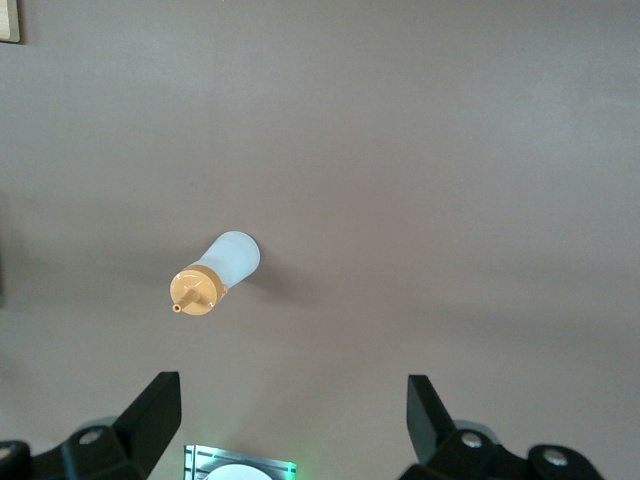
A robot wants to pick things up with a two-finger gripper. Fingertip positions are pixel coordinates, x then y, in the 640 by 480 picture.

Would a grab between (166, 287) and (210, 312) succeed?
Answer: Yes

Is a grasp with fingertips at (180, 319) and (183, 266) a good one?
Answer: Yes

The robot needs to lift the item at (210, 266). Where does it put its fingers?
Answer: [[182, 254], [185, 332]]

